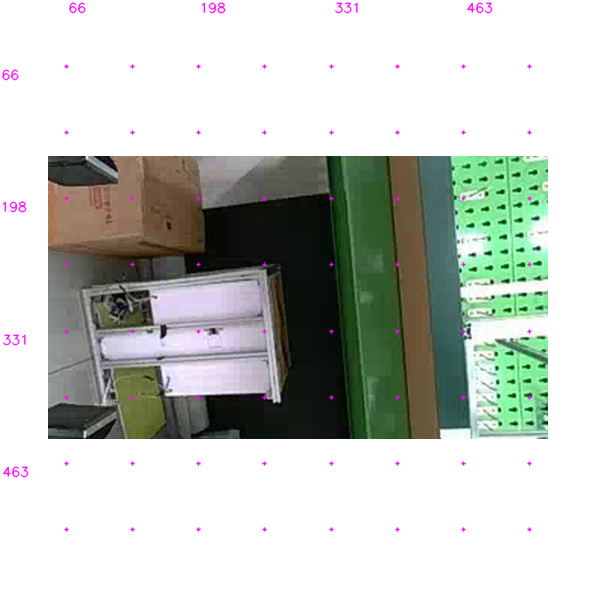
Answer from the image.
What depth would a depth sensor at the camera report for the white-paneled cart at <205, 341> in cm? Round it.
Roughly 89 centimeters.
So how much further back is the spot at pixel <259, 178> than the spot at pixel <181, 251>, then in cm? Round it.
Roughly 29 centimeters.
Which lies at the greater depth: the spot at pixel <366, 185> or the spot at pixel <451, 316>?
The spot at pixel <366, 185>.
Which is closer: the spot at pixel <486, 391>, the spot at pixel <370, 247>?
The spot at pixel <370, 247>.
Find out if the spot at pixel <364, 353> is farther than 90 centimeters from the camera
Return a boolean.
False
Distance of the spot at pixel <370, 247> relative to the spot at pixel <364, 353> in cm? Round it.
Roughly 15 centimeters.
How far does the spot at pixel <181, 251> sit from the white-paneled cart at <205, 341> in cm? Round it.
Roughly 32 centimeters.
